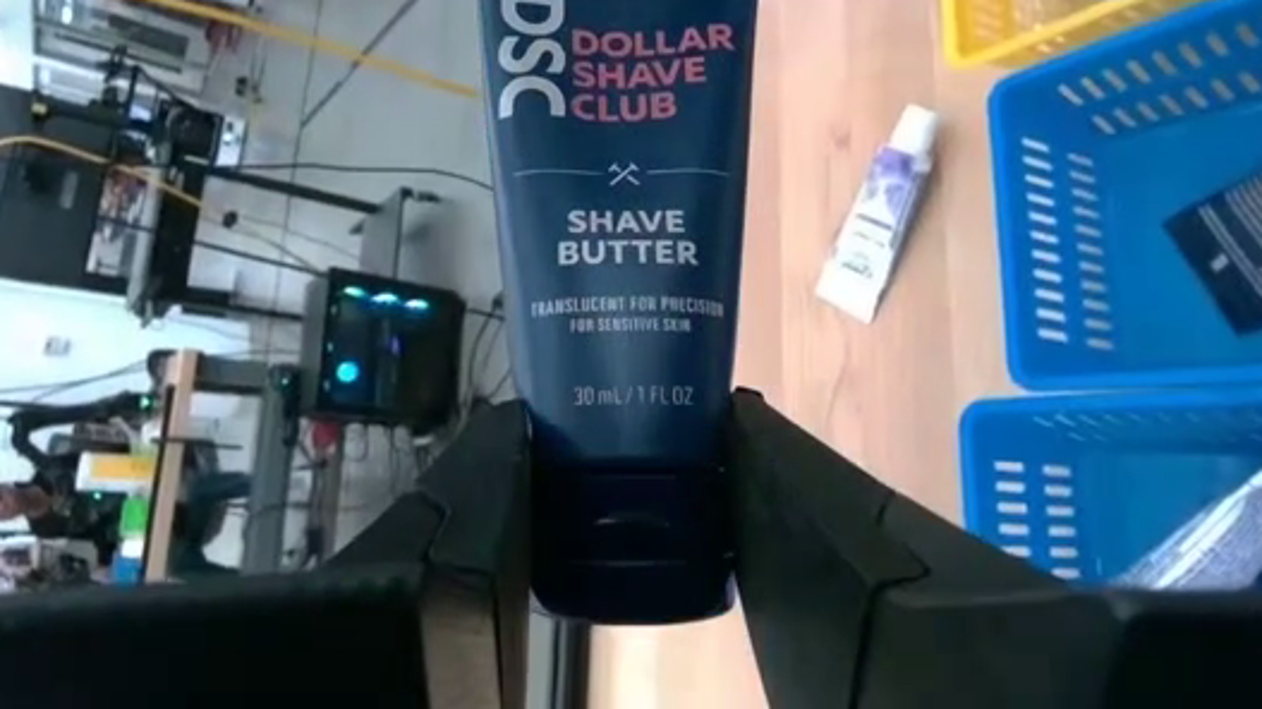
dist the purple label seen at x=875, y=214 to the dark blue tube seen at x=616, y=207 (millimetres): 295
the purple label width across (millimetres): 27
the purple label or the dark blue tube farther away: purple label
